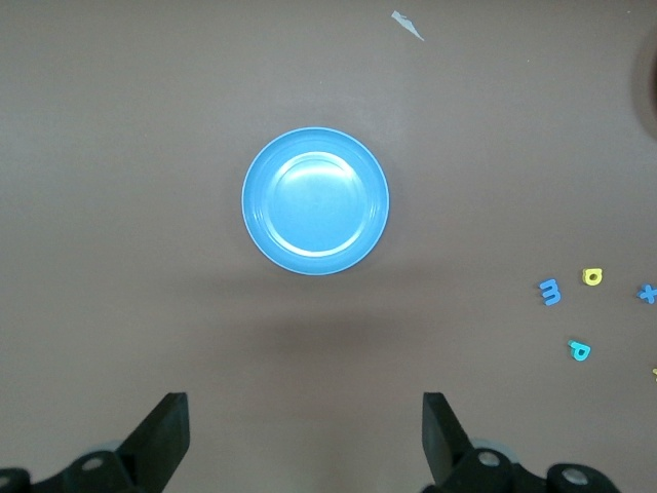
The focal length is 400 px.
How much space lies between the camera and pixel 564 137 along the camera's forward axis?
0.549 meters

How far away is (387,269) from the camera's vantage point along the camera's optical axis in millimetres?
573

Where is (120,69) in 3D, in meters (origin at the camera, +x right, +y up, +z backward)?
(-0.281, 0.242, -0.524)

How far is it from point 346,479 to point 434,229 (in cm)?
41.2

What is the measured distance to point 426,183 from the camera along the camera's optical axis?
0.556m

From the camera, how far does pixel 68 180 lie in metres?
0.546

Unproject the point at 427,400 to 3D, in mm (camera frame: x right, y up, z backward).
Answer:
(35, -54, -144)

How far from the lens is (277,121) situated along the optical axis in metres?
0.540

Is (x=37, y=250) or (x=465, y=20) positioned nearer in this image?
(x=465, y=20)

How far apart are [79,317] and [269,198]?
1.083ft

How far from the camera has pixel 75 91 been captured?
528 mm

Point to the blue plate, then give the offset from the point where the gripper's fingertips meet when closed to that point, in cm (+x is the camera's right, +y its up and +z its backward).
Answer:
[315, 200], offset (-1.2, 13.2, -38.7)

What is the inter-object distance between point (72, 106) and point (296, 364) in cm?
47.2

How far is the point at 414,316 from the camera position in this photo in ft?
1.916

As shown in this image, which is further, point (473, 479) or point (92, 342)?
point (92, 342)

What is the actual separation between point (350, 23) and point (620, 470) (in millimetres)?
790

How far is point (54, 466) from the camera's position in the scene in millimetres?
609

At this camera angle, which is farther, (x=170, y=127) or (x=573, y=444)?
(x=573, y=444)
